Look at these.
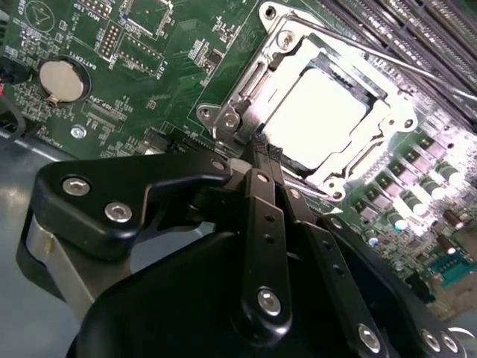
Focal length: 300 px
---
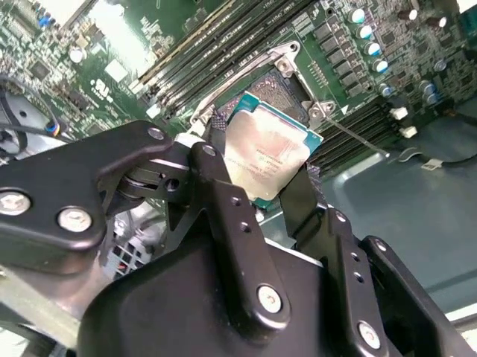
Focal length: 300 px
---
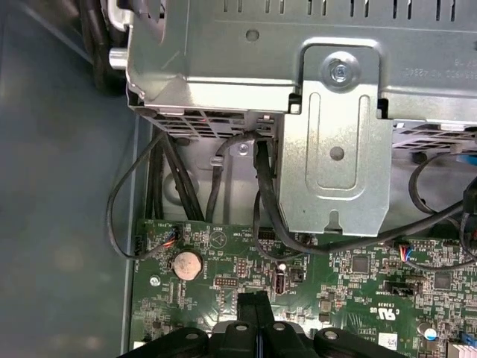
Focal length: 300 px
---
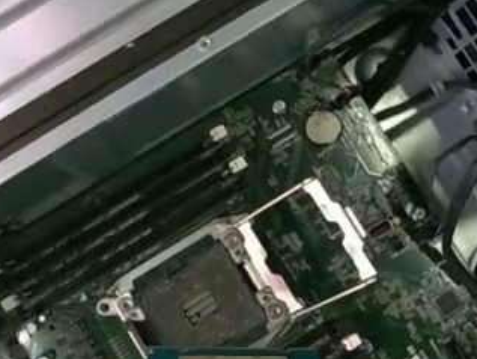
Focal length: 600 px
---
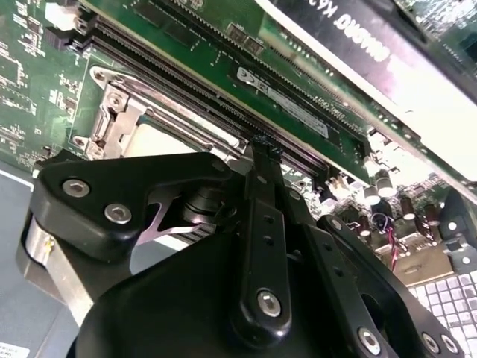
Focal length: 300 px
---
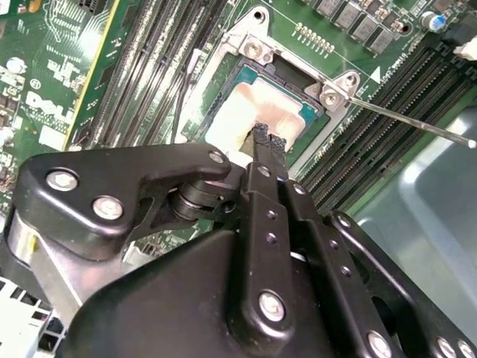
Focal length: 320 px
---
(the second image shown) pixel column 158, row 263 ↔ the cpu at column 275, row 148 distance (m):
0.092
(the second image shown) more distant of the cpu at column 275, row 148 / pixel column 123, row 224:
pixel column 123, row 224
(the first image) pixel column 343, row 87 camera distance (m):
0.141
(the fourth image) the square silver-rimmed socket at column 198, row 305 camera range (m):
0.337
